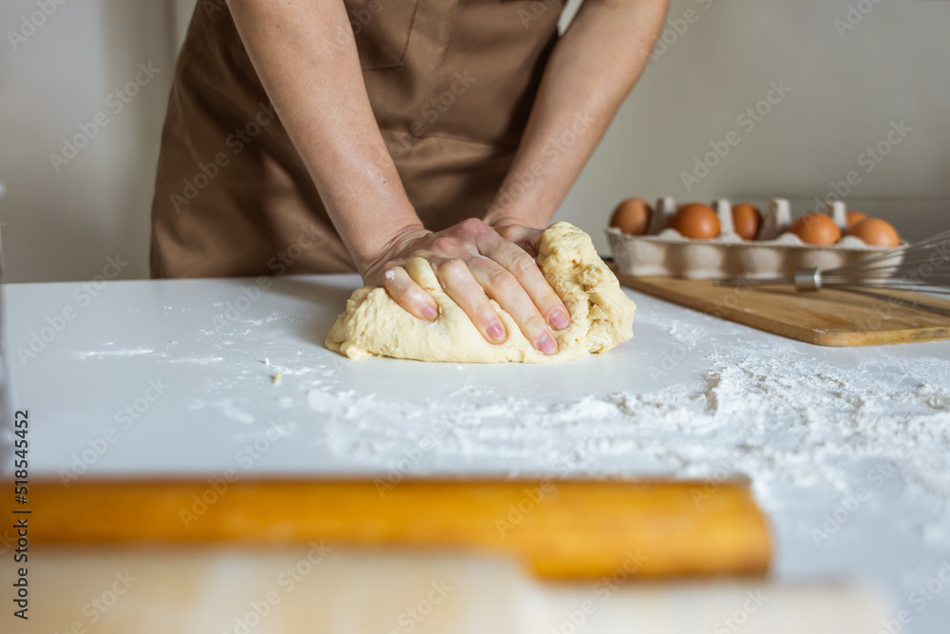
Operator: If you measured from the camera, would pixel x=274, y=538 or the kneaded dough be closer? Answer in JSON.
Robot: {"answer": "pixel x=274, y=538"}
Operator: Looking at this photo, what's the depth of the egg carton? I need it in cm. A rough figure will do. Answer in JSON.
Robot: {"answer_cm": 83}
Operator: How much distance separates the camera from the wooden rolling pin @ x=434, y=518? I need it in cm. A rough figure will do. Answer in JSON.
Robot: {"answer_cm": 35}
